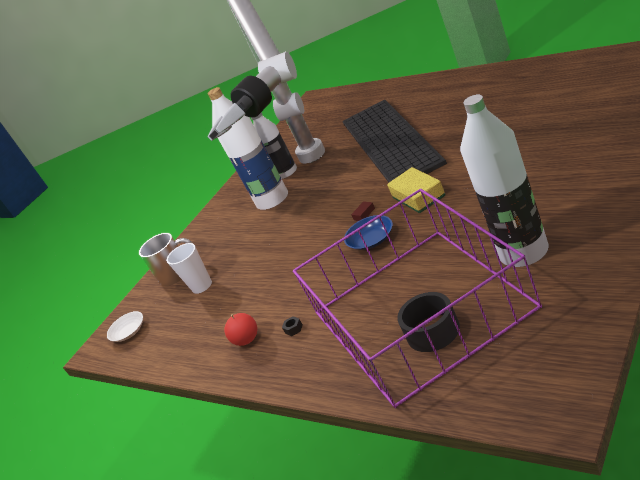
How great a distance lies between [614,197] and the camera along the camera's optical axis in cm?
133.2

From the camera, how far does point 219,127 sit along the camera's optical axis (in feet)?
4.54

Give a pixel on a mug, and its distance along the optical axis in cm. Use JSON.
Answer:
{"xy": [161, 258], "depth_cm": 168.5}

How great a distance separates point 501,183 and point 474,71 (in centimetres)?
84.6

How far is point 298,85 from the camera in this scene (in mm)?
4230

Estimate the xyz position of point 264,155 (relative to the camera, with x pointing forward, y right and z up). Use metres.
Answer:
(1.769, -0.132, 0.200)

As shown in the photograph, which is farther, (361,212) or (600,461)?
(361,212)

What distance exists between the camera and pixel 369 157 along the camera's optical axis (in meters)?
1.81

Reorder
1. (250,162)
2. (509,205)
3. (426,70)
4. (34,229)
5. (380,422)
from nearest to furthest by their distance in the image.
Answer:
(380,422) → (509,205) → (250,162) → (426,70) → (34,229)

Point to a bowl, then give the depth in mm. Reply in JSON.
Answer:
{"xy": [125, 327], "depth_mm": 1653}

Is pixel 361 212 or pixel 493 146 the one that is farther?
pixel 361 212

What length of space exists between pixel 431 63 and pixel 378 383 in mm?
2816

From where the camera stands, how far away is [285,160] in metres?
1.90

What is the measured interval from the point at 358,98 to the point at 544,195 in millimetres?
831

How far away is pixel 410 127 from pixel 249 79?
521 mm

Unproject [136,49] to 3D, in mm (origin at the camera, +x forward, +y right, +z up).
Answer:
(4659, -1146, 1189)

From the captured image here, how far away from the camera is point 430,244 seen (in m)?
1.44

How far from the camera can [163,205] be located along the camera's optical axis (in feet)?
12.14

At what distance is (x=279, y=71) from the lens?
4.883 feet
